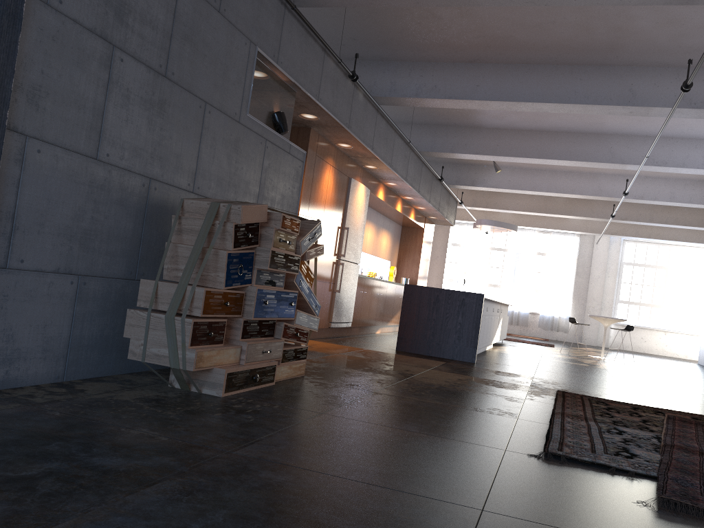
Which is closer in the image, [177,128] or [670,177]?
[177,128]

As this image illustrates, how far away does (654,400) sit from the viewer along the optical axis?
6.81 metres

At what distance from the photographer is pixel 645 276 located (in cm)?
2079

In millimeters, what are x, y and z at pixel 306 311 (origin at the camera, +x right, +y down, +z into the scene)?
(-617, 291, 5245)

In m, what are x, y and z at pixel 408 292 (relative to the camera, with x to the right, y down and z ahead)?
(0.44, 0.22, 8.70)

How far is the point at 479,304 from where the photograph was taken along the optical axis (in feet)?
27.6

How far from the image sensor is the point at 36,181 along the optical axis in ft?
10.7

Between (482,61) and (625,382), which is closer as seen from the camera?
(482,61)

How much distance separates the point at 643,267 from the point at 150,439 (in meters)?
20.8

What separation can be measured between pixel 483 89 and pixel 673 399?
4.52 meters

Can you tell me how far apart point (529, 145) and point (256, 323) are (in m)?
7.69

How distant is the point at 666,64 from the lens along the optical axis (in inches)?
288

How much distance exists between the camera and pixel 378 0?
566 centimetres

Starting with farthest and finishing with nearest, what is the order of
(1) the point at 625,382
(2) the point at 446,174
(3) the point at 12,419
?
(2) the point at 446,174, (1) the point at 625,382, (3) the point at 12,419

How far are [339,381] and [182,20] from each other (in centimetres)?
296

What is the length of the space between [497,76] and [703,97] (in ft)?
8.12

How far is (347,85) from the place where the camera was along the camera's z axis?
7302mm

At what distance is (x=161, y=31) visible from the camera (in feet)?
13.3

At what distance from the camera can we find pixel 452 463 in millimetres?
2953

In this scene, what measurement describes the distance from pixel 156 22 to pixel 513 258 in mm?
18898

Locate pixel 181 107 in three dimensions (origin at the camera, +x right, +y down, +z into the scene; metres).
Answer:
(-1.40, -1.21, 4.34)

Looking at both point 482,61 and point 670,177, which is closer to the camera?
point 482,61

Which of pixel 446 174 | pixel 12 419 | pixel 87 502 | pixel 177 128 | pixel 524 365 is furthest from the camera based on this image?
pixel 446 174
